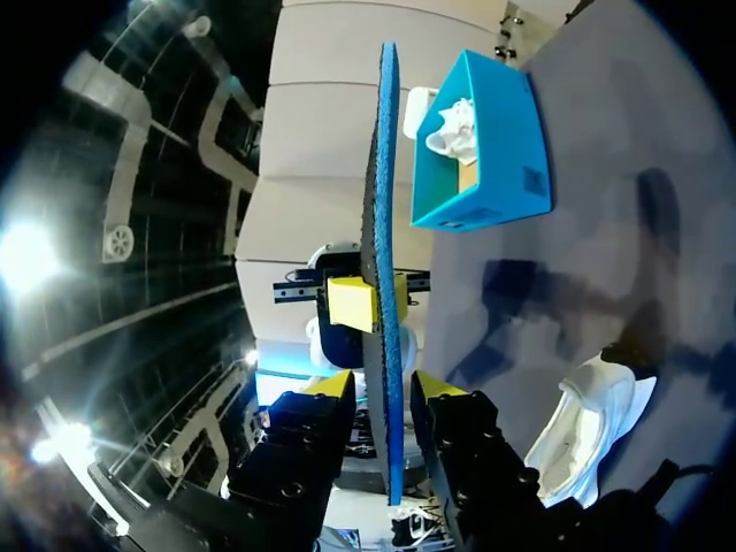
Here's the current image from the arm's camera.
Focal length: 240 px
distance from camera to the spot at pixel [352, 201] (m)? The camera is 1.71 m from the spot at pixel [352, 201].
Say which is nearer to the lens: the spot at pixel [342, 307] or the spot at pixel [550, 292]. The spot at pixel [342, 307] is in front.
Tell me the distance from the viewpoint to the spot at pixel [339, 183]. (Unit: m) 1.73 m.
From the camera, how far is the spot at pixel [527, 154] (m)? 0.28 m, roughly.
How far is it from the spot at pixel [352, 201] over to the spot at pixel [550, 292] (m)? Straight line: 1.60 m.
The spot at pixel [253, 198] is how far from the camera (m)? Depth: 1.60 m.
